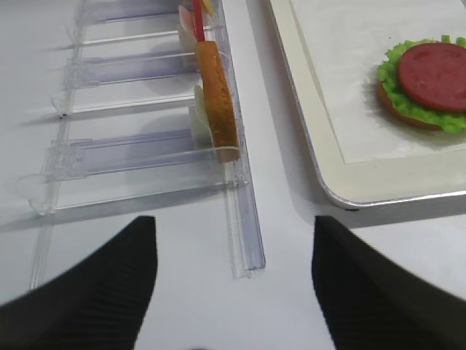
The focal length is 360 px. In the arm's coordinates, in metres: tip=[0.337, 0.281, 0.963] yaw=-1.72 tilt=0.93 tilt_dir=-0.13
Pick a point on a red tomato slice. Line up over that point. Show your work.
Red tomato slice: at (432, 68)
Going straight down, the gripper lands at: (240, 314)
Error right in the picture ≈ 0.183 m
Error up in the picture ≈ 0.208 m
Picture right, in the arm's axes = (cos(yaw), sin(yaw)) = (cos(-1.72), sin(-1.72)) = (-0.149, -0.989)
Picture up, in the arm's axes = (-sin(yaw), cos(yaw)) = (0.989, -0.149)
Move = error right · picture right + error up · picture up = 0.183 · (-0.149, -0.989) + 0.208 · (0.989, -0.149) = (0.178, -0.212) m
Target = tip + move = (0.337, 0.281) + (0.178, -0.212) = (0.515, 0.069) m
Distance to move = √(0.178² + (-0.212)²) = 0.277 m
Lined up before moving (within 0.02 m)? 0.277 ≥ 0.02, so no
